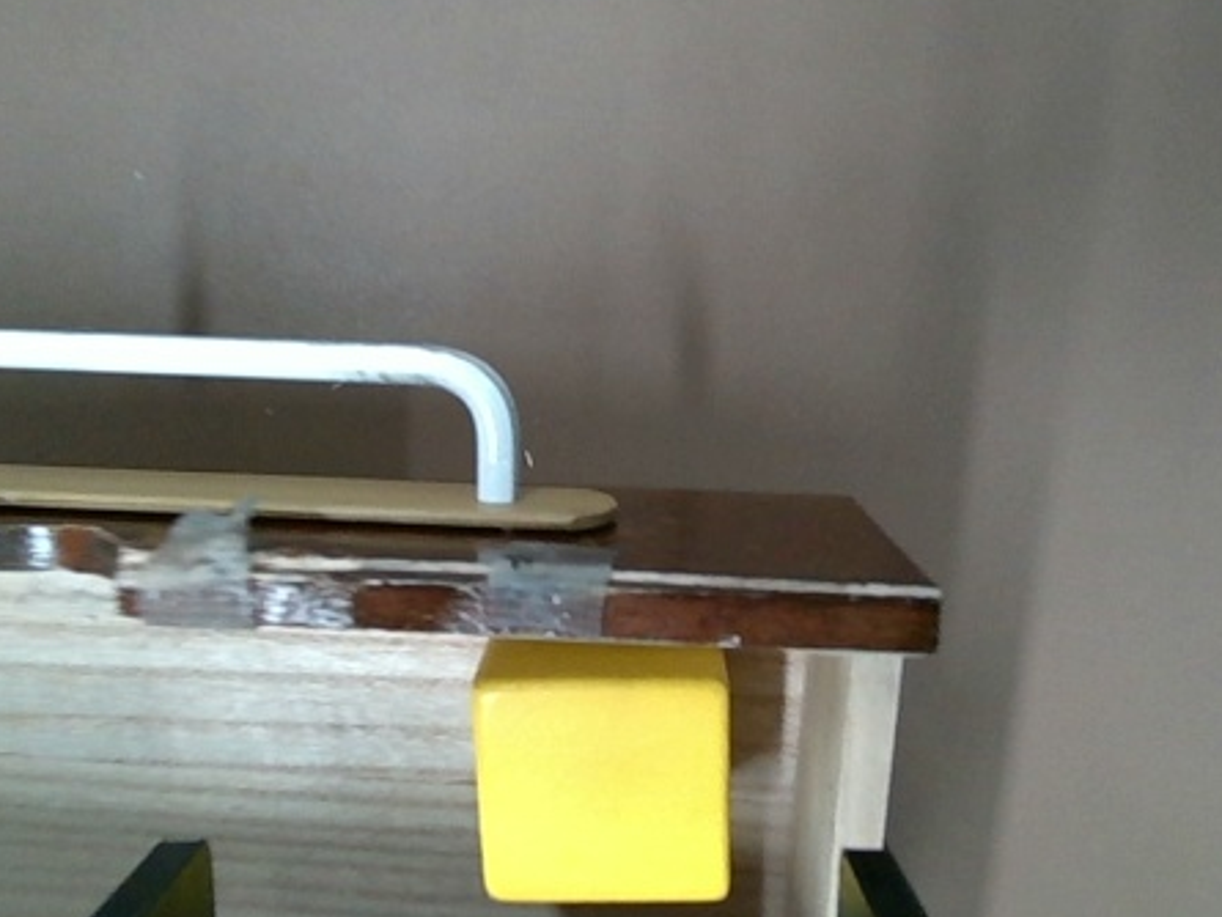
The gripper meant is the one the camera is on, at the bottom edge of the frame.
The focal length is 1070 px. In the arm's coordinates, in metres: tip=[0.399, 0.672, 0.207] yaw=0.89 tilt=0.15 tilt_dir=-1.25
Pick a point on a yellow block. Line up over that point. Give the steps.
Yellow block: at (602, 737)
Going straight down, the gripper lands at: (564, 744)
Offset right in the image ≈ 0.007 m
Offset up in the image ≈ 0.001 m
Image right, in the arm's axes = (cos(yaw), sin(yaw)) = (cos(0.89), sin(0.89)) = (0.629, 0.777)
Image up, in the arm's axes = (-sin(yaw), cos(yaw)) = (-0.777, 0.629)
Move = offset right * image right + offset up * image up = 0.007 * (0.629, 0.777) + 0.001 * (-0.777, 0.629) = (0.004, 0.006) m
Target = tip + move = (0.399, 0.672) + (0.004, 0.006) = (0.403, 0.678) m
Distance to move = sqrt(0.004^2 + 0.006^2) = 0.007 m
Lined up to begin with (within 0.02 m)? 0.007 < 0.02, so yes
